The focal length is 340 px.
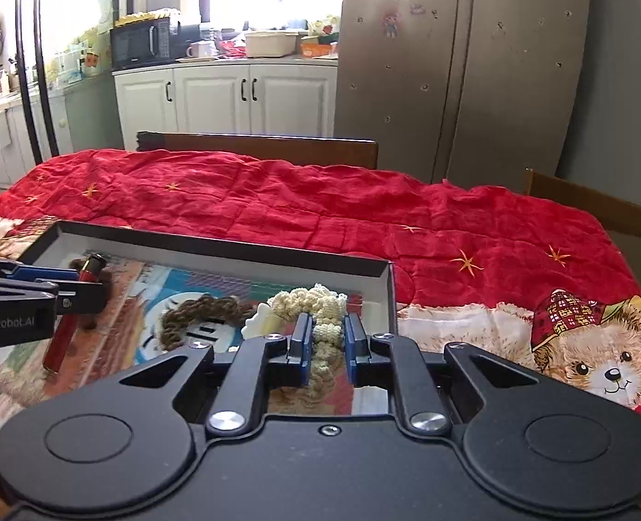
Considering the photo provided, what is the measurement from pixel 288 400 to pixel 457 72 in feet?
3.96

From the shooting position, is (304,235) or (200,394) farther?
(304,235)

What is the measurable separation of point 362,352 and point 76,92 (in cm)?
224.1

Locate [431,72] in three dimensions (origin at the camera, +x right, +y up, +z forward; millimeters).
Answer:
(381, 641, 1006)

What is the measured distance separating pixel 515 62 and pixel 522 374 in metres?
1.27

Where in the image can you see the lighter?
(69, 317)

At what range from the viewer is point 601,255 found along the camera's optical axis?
30.5cm

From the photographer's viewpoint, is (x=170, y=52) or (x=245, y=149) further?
(x=170, y=52)

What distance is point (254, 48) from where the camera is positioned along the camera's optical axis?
1.45m

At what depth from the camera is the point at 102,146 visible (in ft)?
5.89

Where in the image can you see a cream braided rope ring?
(320, 317)

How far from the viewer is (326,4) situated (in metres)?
1.53

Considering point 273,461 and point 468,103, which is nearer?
point 273,461

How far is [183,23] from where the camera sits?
4.724 feet

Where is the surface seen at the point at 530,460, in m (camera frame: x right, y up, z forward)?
(0.034, -0.034, 0.041)

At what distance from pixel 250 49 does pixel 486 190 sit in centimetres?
153.3

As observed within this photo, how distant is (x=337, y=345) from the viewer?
13.7 cm

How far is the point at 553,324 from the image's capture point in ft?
0.78

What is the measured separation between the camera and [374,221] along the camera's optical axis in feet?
1.17
